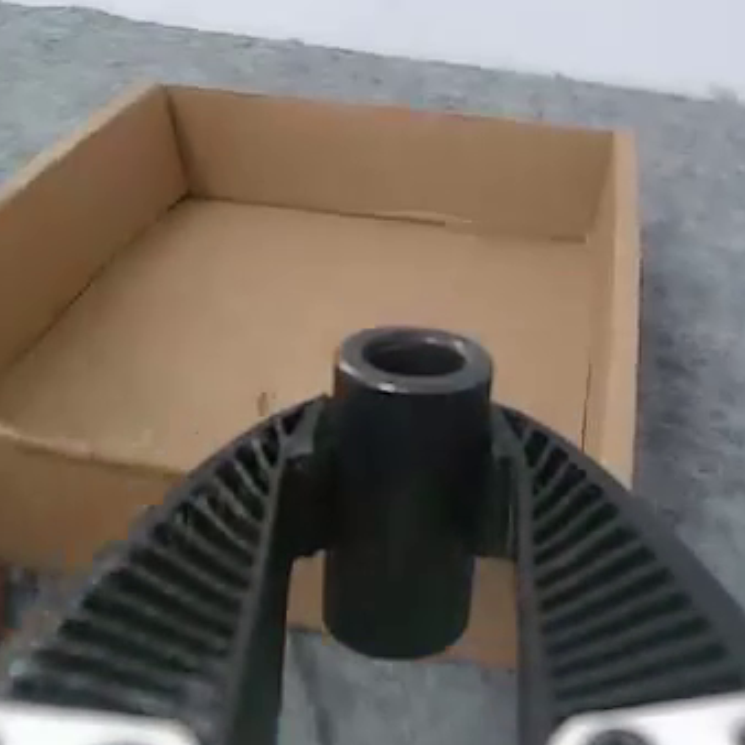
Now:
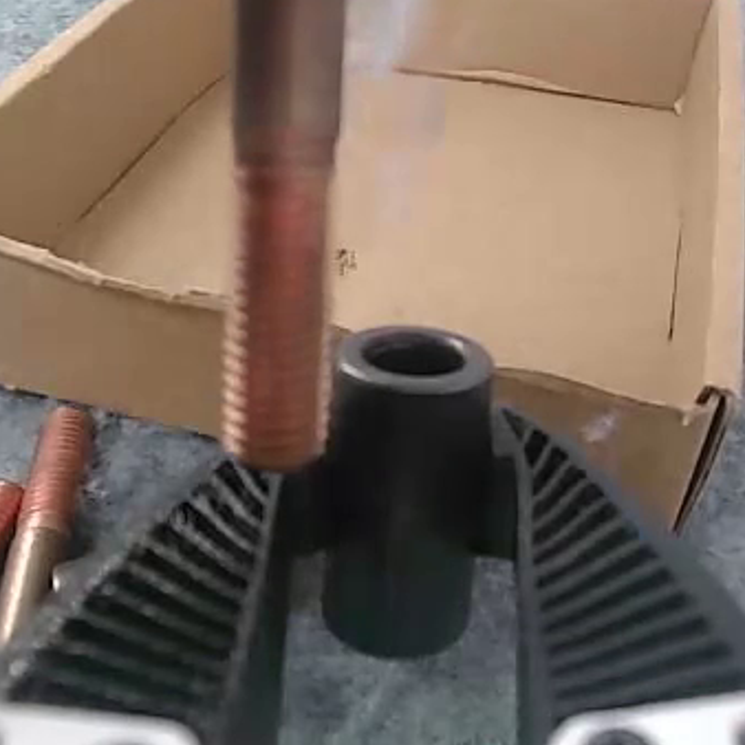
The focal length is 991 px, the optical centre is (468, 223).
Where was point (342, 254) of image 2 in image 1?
[262, 397]
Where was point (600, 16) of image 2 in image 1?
[511, 157]
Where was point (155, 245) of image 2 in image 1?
[78, 396]
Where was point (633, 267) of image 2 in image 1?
[546, 398]
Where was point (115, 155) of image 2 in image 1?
[41, 307]
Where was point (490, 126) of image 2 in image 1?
[411, 264]
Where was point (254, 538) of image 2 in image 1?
on the gripper
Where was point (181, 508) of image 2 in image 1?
on the gripper
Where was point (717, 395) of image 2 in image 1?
hidden
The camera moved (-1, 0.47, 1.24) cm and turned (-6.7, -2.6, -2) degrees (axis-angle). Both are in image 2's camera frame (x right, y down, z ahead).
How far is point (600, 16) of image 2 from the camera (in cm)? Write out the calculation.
Match in image 1: (511, 157)
Lens distortion: small
With the camera's turn undone = (511, 157) rotated by (6.7, 2.6, 2) degrees = (562, 41)
Shift in x = 562 − 600 = -38 px
Pixels from centre = 562 − 468 = 94 px
Depth = (focal length × move right − pixels from centre × move ahead) ÷ shift = (991 × (-1) − 94 × 1.24) ÷ (-38) = (-991 − 116.56) ÷ (-38) = -1107.56 ÷ (-38) = 29.1 cm
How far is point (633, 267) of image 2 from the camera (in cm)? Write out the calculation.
Match in image 1: (546, 398)
Lens distortion: small
With the camera's turn undone = (546, 398) rotated by (6.7, 2.6, 2) degrees = (586, 284)
Shift in x = 586 − 633 = -47 px
Pixels from centre = 586 − 468 = 118 px
Depth = (focal length × move right − pixels from centre × move ahead) ÷ shift = (991 × (-1) − 118 × 1.24) ÷ (-47) = (-991 − 146.32) ÷ (-47) = -1137.32 ÷ (-47) = 24.2 cm
